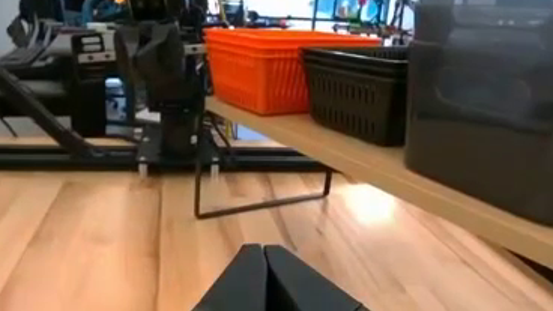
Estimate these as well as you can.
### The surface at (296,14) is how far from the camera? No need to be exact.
approx. 467 cm

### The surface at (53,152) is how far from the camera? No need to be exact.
approx. 72 cm

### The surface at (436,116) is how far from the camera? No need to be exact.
approx. 31 cm

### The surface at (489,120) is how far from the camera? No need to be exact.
approx. 28 cm

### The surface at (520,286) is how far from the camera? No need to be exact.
approx. 50 cm

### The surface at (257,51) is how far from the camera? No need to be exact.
approx. 43 cm

